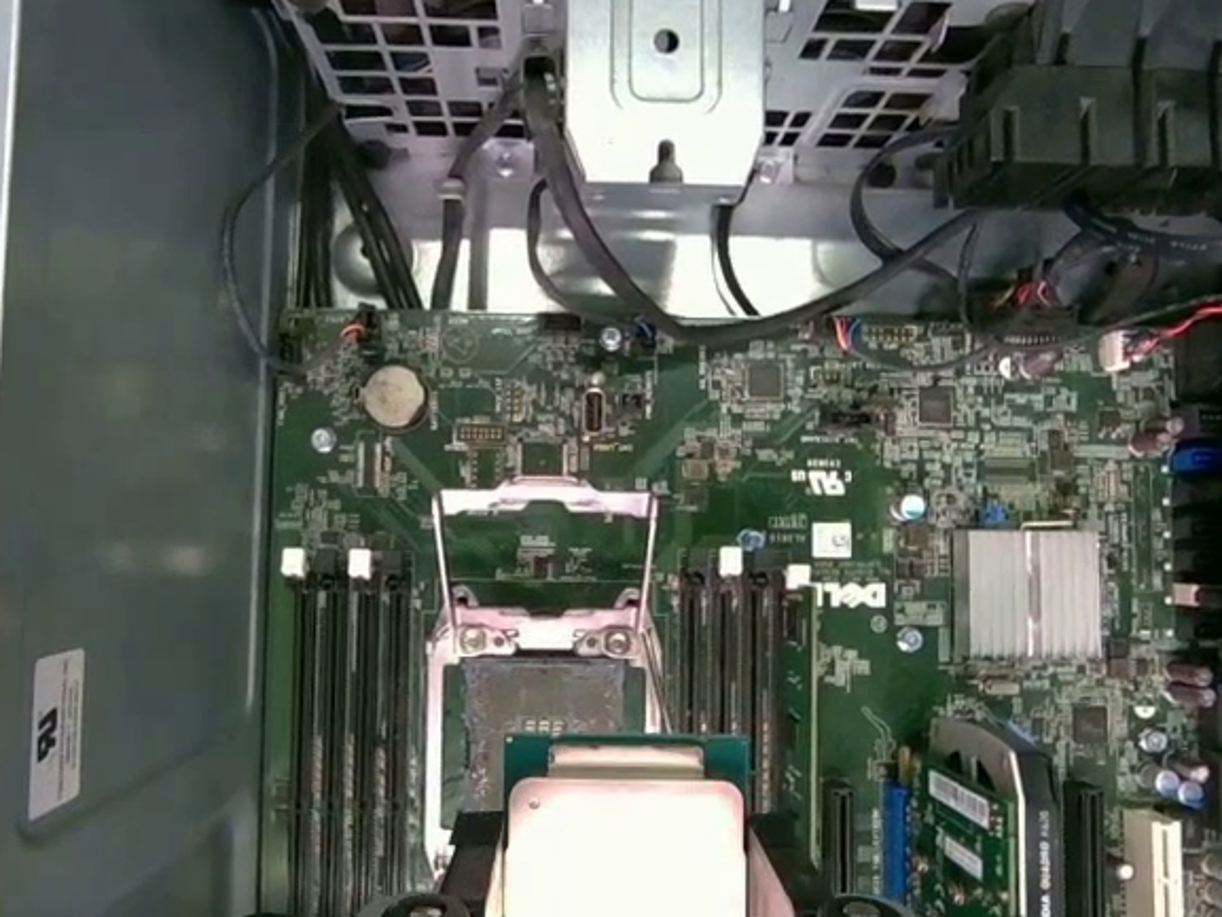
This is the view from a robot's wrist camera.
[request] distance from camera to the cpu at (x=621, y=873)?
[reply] 14.6 cm
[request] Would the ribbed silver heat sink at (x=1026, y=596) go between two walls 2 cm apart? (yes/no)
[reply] no
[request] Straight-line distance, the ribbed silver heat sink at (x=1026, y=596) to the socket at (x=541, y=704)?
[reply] 16.0 cm
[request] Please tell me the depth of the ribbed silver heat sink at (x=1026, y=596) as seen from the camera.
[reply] 26.8 cm
